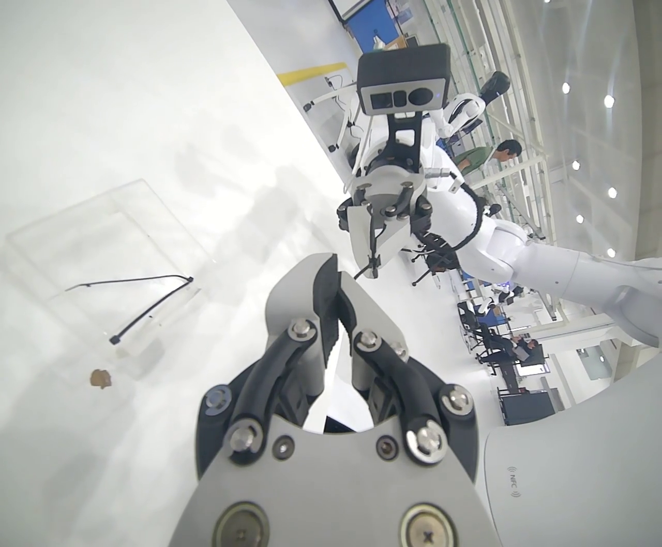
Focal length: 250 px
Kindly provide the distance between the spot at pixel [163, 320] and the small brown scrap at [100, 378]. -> The Euclidean distance from the spot at pixel [163, 320] to the small brown scrap at [100, 378] measures 57 mm.
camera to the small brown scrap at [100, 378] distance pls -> The estimated depth of the small brown scrap at [100, 378] from the camera is 155 mm.
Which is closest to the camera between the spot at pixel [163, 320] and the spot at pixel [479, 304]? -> When the spot at pixel [163, 320] and the spot at pixel [479, 304] are compared by distance to the camera, the closer is the spot at pixel [163, 320].
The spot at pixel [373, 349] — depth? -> The camera is separated from the spot at pixel [373, 349] by 86 mm.
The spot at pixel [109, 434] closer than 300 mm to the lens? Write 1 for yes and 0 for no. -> 1
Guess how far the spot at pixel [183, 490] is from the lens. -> The estimated depth of the spot at pixel [183, 490] from the camera is 169 mm.
